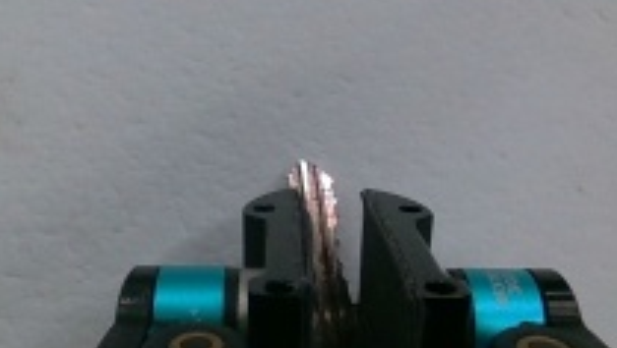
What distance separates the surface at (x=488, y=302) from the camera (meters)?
0.079

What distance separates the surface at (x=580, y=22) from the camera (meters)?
0.136

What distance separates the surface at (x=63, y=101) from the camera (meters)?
0.120

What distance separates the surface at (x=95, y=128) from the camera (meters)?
0.119

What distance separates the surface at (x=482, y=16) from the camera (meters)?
0.135

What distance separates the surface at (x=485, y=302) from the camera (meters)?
0.079

